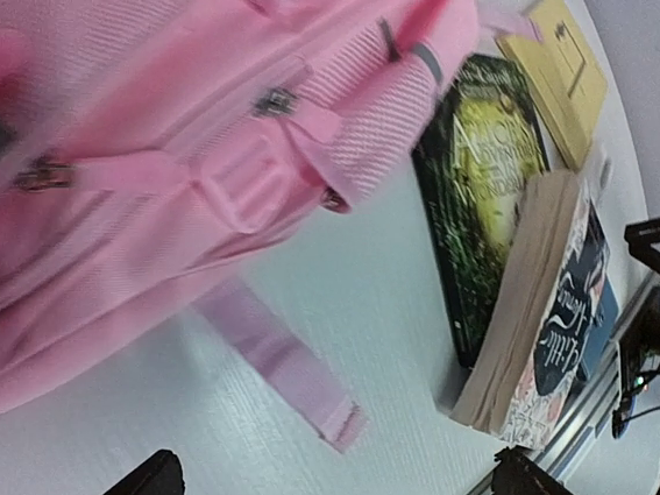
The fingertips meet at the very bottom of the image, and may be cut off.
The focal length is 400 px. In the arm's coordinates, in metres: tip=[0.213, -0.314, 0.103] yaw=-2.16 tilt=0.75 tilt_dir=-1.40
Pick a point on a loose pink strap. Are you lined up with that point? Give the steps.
Loose pink strap: at (277, 373)
Spot straight below the gripper: (225, 388)
Gap right in the picture ~ 0.026 m
Gap up in the picture ~ 0.006 m
Picture right, in the arm's axes = (cos(yaw), sin(yaw)) = (cos(-2.16), sin(-2.16)) = (-0.556, -0.831)
Picture up, in the arm's axes = (-sin(yaw), cos(yaw)) = (0.831, -0.556)
Move = gap right * picture right + gap up * picture up = 0.026 * (-0.556, -0.831) + 0.006 * (0.831, -0.556) = (-0.009, -0.025) m
New position = tip + move = (0.213, -0.314) + (-0.009, -0.025) = (0.204, -0.339) m
Distance to move = sqrt((-0.009)**2 + (-0.025)**2) = 0.027 m
Lined up (within 0.02 m)? 0.027 >= 0.02, so no
